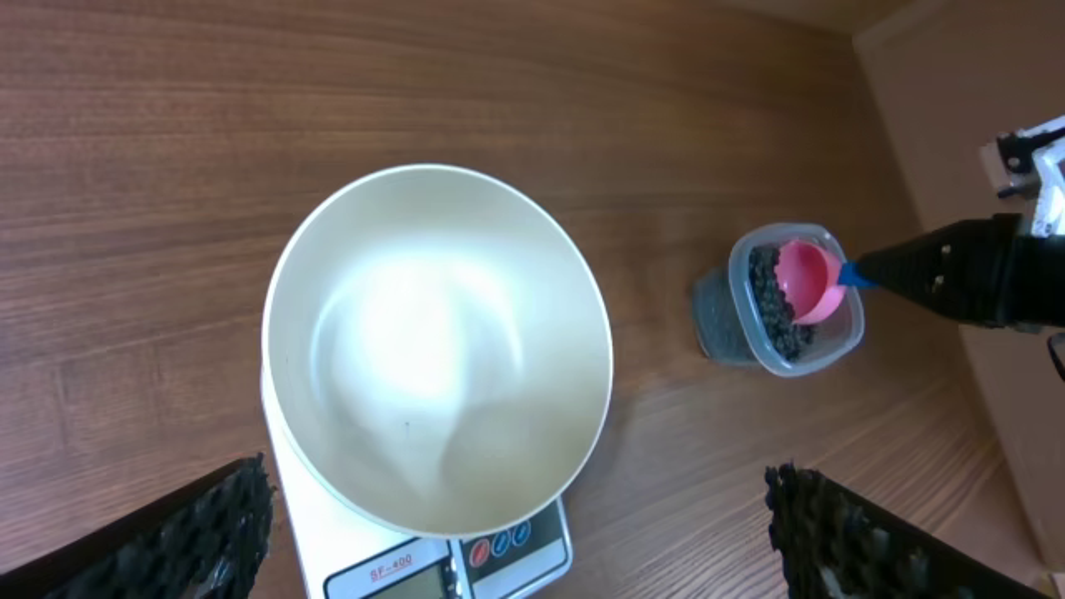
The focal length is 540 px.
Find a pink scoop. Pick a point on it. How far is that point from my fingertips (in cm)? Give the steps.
Where the fingertips would meet: pixel (528, 492), depth ≈ 9.5 cm
Pink scoop: pixel (807, 267), depth ≈ 47.5 cm
Ahead = object depth - fingertip depth = 47.5 - 9.5 = 38.0 cm
Right of the fingertips ≈ 24.3 cm
Down from the fingertips ≈ -6.4 cm
Distance = √(ahead² + right² + down²) = √(38.0² + 24.3² + (-6.4)²) = 45.6 cm
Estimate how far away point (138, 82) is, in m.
0.294
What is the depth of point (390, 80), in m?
0.375
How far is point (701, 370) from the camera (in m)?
0.464
